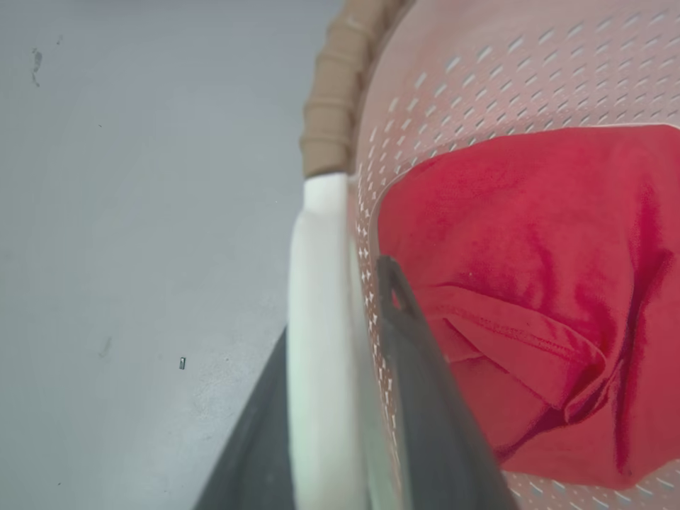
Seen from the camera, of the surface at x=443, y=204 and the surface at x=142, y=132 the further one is the surface at x=142, y=132.
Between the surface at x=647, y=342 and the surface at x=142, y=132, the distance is 17.3 inches.
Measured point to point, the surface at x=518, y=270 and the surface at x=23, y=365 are 15.9 inches apart.
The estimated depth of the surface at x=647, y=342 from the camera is 7.0 inches.
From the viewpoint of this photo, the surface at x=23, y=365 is 12.2 inches away.
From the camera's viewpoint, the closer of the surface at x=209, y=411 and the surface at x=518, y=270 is the surface at x=518, y=270.
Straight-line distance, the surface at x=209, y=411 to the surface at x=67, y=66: 14.7 inches.
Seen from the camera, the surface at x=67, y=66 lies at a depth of 14.1 inches.
